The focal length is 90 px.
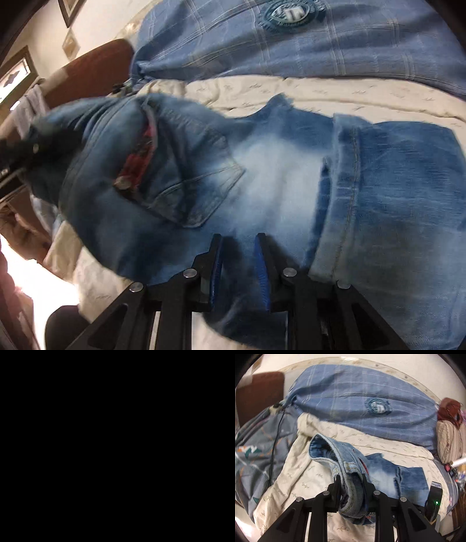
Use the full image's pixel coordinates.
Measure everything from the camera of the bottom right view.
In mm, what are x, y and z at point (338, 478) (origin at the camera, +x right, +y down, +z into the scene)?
(-14, 28, 98)

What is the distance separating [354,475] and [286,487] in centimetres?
22.8

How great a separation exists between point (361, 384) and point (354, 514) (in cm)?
53.8

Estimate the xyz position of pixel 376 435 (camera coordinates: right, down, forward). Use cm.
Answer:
(14.3, -9.6, 46.5)

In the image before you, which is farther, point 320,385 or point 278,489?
point 320,385

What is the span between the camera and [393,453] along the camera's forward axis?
15.93 inches

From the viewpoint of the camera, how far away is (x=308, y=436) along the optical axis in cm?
35.2

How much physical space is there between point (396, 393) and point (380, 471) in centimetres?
47.2

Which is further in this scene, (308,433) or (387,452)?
(387,452)

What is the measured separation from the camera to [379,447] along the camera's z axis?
41.2 cm

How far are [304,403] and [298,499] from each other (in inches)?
17.90

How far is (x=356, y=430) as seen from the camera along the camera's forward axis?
0.463 m

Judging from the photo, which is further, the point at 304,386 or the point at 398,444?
the point at 398,444

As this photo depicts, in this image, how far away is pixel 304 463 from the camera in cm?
28.4

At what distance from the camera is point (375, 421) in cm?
45.2

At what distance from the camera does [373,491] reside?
0.256 ft

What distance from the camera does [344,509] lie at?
0.082m
